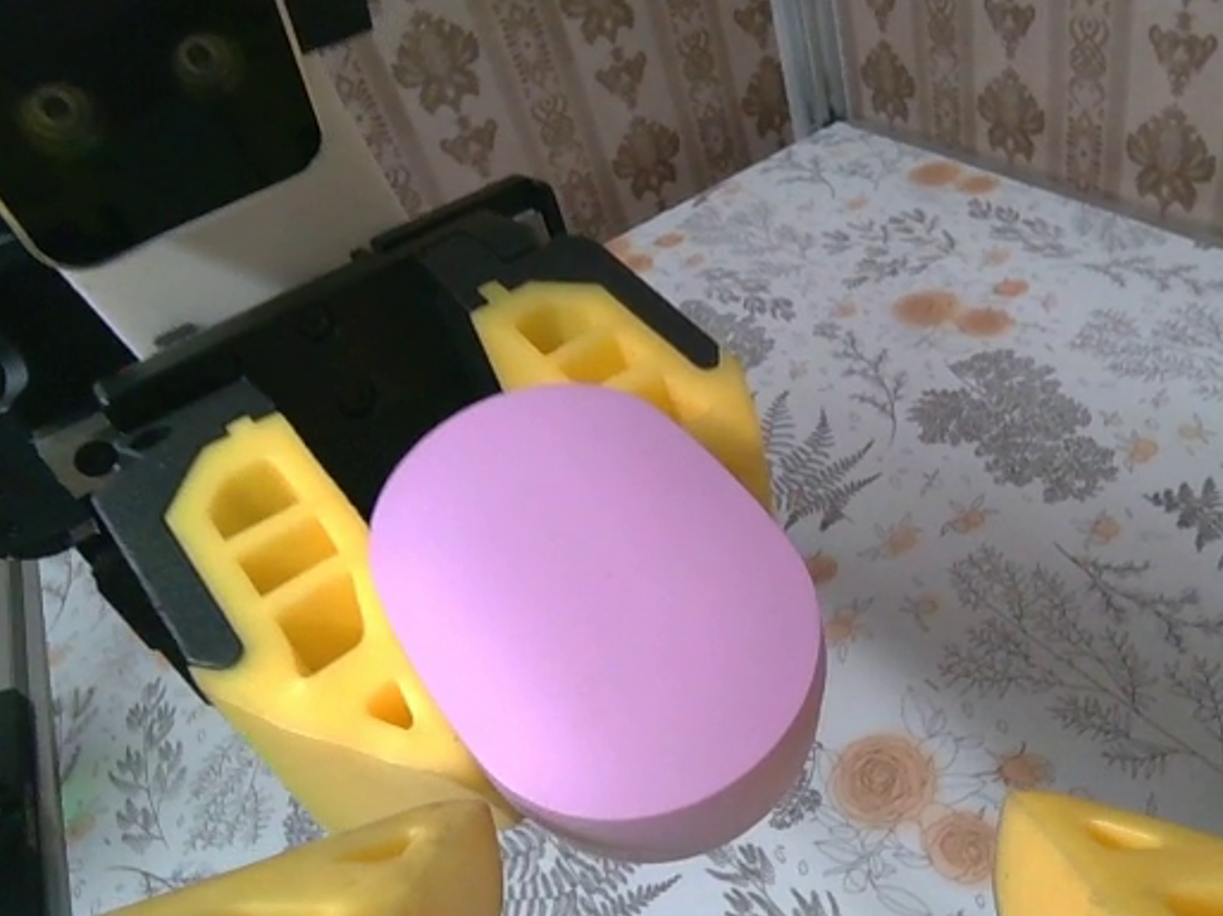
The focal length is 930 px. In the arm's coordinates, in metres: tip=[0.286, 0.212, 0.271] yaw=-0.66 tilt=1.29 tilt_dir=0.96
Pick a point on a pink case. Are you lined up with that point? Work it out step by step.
Pink case: pixel (604, 611)
Spot straight below the gripper: (748, 840)
Offset right in the picture ≈ -0.011 m
Offset up in the picture ≈ 0.016 m
Picture right, in the arm's axes = (cos(yaw), sin(yaw)) = (cos(-0.66), sin(-0.66)) = (0.790, -0.613)
Picture up, in the arm's axes = (-sin(yaw), cos(yaw)) = (0.613, 0.790)
Move = offset right · picture right + offset up · picture up = -0.011 · (0.790, -0.613) + 0.016 · (0.613, 0.790) = (0.001, 0.019) m
New position = tip + move = (0.286, 0.212) + (0.001, 0.019) = (0.287, 0.231) m
Distance to move = √(0.001² + 0.019²) = 0.019 m
Lined up (within 0.02 m)? 0.019 < 0.02, so yes
